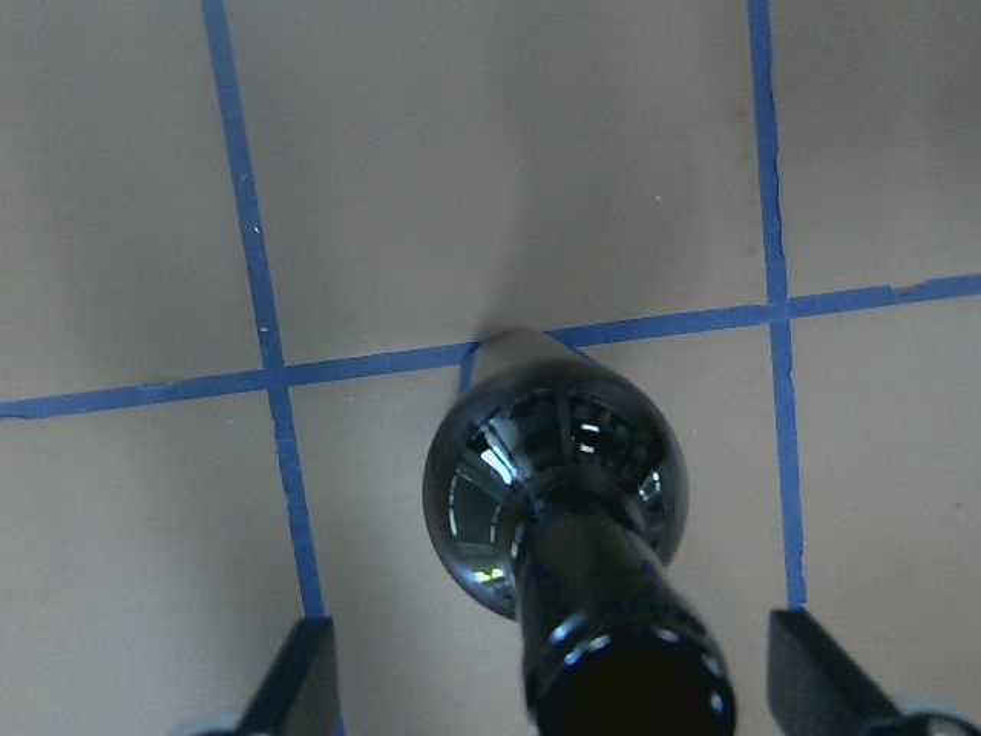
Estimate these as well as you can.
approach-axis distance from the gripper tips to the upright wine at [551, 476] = 12 millimetres
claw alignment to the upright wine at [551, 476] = right: 1 millimetre, up: 32 millimetres
